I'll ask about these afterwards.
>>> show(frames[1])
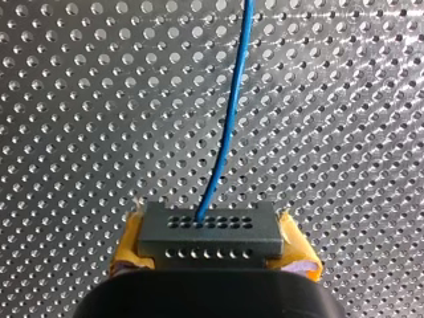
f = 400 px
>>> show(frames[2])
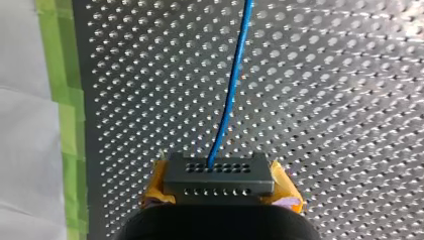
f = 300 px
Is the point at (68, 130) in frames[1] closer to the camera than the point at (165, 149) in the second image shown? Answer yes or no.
Yes
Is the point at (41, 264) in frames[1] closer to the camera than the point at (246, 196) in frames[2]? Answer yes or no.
No
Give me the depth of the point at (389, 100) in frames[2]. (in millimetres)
343 mm
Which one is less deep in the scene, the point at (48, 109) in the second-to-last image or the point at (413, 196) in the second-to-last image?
The point at (48, 109) in the second-to-last image
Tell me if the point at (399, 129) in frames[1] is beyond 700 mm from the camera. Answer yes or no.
No
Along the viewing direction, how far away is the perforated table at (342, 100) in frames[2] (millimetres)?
354 mm
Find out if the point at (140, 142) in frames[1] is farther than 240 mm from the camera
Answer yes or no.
Yes
